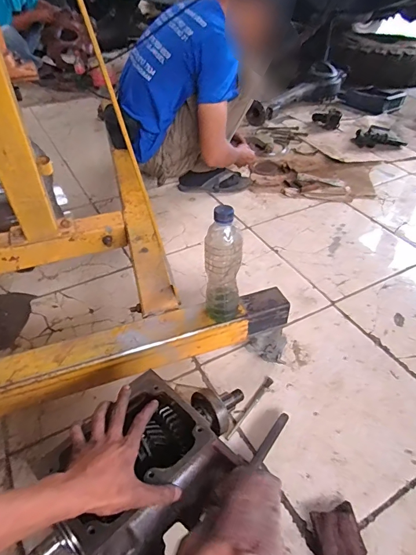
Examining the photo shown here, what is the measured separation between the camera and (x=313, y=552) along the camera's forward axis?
1.948 feet

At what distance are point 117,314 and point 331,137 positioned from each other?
134.4cm

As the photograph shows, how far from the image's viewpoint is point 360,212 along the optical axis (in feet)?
4.380

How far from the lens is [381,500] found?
0.652 metres

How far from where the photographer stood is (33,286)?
1047mm

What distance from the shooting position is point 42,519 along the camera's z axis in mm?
362

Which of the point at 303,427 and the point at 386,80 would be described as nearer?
the point at 303,427

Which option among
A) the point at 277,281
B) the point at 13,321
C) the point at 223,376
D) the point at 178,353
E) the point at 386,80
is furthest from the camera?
the point at 386,80

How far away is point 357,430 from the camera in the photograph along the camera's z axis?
2.430 ft

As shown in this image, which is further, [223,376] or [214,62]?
[214,62]

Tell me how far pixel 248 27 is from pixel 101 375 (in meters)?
1.155

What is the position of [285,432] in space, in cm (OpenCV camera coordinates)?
(15.0, 30.1, 74.2)

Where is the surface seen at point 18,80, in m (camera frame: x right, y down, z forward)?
(-0.347, -0.361, 0.700)

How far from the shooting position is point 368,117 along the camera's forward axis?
6.441ft

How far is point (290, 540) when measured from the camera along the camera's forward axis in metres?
0.608

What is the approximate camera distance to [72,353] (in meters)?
0.671

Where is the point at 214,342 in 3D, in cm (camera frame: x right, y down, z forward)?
(1.3, 12.7, 74.9)

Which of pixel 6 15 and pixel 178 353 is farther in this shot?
pixel 6 15

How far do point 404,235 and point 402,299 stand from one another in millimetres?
319

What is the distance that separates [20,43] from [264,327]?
221.9 cm

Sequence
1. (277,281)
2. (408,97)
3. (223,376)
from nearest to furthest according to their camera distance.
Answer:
(223,376)
(277,281)
(408,97)

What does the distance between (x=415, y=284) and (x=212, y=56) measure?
33.69 inches

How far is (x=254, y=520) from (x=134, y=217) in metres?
0.761
